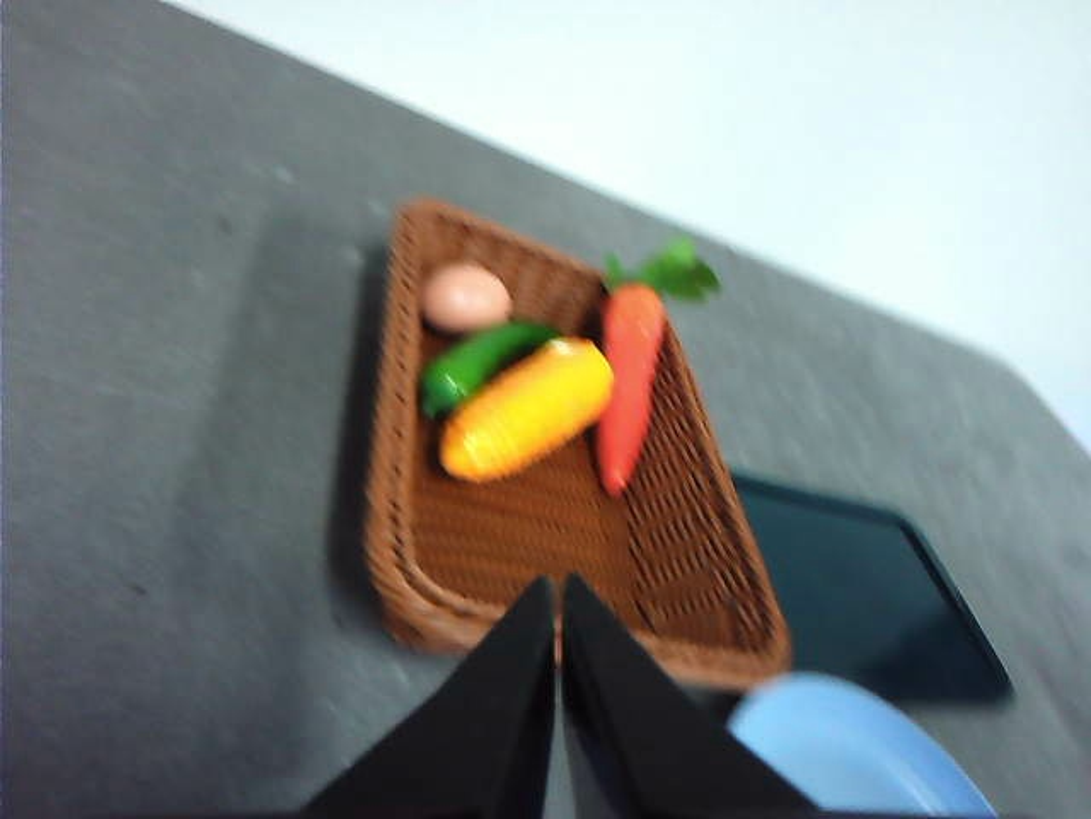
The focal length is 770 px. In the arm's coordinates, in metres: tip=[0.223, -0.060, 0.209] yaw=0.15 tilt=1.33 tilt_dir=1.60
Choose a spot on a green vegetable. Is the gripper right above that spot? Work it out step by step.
Green vegetable: pixel (476, 362)
Spot straight below the gripper: below the picture
Error right in the picture ≈ 0.018 m
Error up in the picture ≈ 0.277 m
Picture right, in the arm's axes = (cos(yaw), sin(yaw)) = (cos(0.15), sin(0.15)) = (0.989, 0.149)
Picture up, in the arm's axes = (-sin(yaw), cos(yaw)) = (-0.149, 0.989)
Move = error right × picture right + error up × picture up = 0.018 × (0.989, 0.149) + 0.277 × (-0.149, 0.989) = (-0.023, 0.277) m
New position = tip + move = (0.223, -0.060) + (-0.023, 0.277) = (0.200, 0.217) m
Distance to move = √((-0.023)² + 0.277²) = 0.278 m
Lined up (within 0.02 m)? 0.278 ≥ 0.02, so no
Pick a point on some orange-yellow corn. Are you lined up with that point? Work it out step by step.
Orange-yellow corn: pixel (525, 405)
Spot straight below the gripper: below the picture
Error right in the picture ≈ 0.045 m
Error up in the picture ≈ 0.242 m
Picture right, in the arm's axes = (cos(yaw), sin(yaw)) = (cos(0.15), sin(0.15)) = (0.989, 0.149)
Picture up, in the arm's axes = (-sin(yaw), cos(yaw)) = (-0.149, 0.989)
Move = error right × picture right + error up × picture up = 0.045 × (0.989, 0.149) + 0.242 × (-0.149, 0.989) = (0.008, 0.246) m
New position = tip + move = (0.223, -0.060) + (0.008, 0.246) = (0.231, 0.186) m
Distance to move = √(0.008² + 0.246²) = 0.246 m
Lined up (within 0.02 m)? 0.246 ≥ 0.02, so no
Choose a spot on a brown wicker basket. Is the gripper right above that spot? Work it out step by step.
Brown wicker basket: pixel (672, 563)
Spot straight below the gripper: below the picture
Error right in the picture ≈ 0.148 m
Error up in the picture ≈ 0.203 m
Picture right, in the arm's axes = (cos(yaw), sin(yaw)) = (cos(0.15), sin(0.15)) = (0.989, 0.149)
Picture up, in the arm's axes = (-sin(yaw), cos(yaw)) = (-0.149, 0.989)
Move = error right × picture right + error up × picture up = 0.148 × (0.989, 0.149) + 0.203 × (-0.149, 0.989) = (0.116, 0.223) m
New position = tip + move = (0.223, -0.060) + (0.116, 0.223) = (0.339, 0.163) m
Distance to move = √(0.116² + 0.223²) = 0.251 m
Lined up (within 0.02 m)? 0.251 ≥ 0.02, so no
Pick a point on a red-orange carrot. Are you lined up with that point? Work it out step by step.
Red-orange carrot: pixel (629, 384)
Spot straight below the gripper: below the picture
Error right in the picture ≈ 0.112 m
Error up in the picture ≈ 0.307 m
Picture right, in the arm's axes = (cos(yaw), sin(yaw)) = (cos(0.15), sin(0.15)) = (0.989, 0.149)
Picture up, in the arm's axes = (-sin(yaw), cos(yaw)) = (-0.149, 0.989)
Move = error right × picture right + error up × picture up = 0.112 × (0.989, 0.149) + 0.307 × (-0.149, 0.989) = (0.065, 0.320) m
New position = tip + move = (0.223, -0.060) + (0.065, 0.320) = (0.288, 0.260) m
Distance to move = √(0.065² + 0.320²) = 0.327 m
Lined up (within 0.02 m)? 0.327 ≥ 0.02, so no
